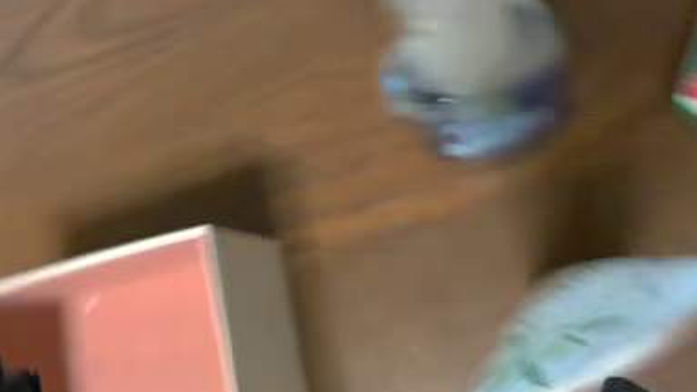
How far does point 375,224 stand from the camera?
369 millimetres

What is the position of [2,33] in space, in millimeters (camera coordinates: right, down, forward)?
(-303, -142, 503)

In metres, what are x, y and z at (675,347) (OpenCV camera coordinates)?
(0.166, 0.077, 0.308)

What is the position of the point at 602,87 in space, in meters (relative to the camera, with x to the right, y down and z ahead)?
(0.141, -0.061, 0.339)

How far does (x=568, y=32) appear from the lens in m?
0.350

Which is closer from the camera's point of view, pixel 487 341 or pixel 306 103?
pixel 487 341

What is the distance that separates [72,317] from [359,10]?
0.999ft

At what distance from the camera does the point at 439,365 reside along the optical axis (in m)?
0.343

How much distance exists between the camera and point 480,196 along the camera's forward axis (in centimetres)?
35.1

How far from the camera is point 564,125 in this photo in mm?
342

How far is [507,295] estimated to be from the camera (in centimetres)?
33.7

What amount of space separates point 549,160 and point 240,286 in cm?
18.7

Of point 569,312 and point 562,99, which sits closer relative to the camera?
point 569,312

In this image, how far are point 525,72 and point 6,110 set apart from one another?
0.433 metres

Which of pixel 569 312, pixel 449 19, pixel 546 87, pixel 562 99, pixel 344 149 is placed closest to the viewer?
pixel 569 312

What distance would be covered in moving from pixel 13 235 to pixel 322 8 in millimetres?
305

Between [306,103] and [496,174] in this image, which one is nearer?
[496,174]

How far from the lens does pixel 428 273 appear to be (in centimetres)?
35.3

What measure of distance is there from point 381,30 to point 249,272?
0.580 ft

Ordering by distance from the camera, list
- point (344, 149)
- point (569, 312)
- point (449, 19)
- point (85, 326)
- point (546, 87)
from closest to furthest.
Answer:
point (569, 312) → point (449, 19) → point (546, 87) → point (344, 149) → point (85, 326)

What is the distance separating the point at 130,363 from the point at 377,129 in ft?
0.781

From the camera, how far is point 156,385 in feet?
1.315

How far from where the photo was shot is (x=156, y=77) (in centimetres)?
44.1
